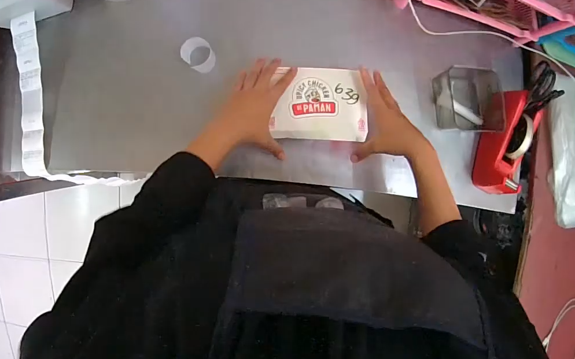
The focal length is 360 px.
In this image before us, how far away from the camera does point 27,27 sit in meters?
0.499

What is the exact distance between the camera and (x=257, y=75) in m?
0.541

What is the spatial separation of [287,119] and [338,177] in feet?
0.520

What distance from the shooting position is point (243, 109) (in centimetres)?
50.9

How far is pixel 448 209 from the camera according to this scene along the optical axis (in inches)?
17.51

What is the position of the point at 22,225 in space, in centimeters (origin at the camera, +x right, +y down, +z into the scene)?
(-122.9, 15.8, 132.2)

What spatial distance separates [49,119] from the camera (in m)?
0.596

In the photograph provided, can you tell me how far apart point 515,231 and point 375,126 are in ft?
1.906

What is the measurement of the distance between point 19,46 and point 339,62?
0.610m

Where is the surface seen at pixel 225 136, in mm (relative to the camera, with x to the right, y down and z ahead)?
(-83, -60, 485)

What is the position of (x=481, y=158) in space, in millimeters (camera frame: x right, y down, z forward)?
(375, -57, 617)

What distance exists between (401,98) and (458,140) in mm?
138

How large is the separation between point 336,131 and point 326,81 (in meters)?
0.083

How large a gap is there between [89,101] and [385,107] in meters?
0.524

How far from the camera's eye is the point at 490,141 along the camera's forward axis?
1.975 ft

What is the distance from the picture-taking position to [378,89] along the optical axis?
553 millimetres

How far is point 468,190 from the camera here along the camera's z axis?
2.079ft

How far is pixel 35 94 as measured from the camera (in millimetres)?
555
